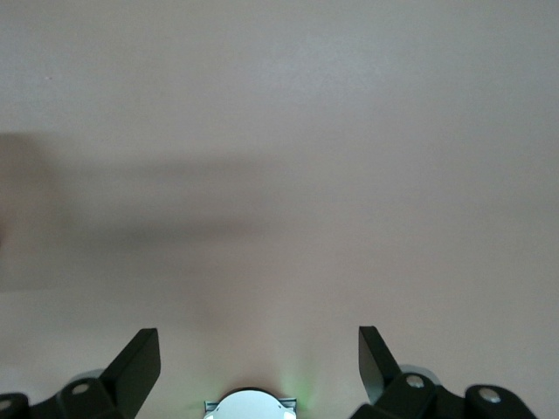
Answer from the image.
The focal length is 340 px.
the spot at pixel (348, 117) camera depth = 0.526 metres.
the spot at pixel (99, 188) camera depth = 0.546 metres.
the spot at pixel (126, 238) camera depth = 0.572 metres.
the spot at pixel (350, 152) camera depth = 0.542 metres.
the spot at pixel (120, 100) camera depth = 0.508 metres.
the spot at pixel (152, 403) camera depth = 0.675 metres.
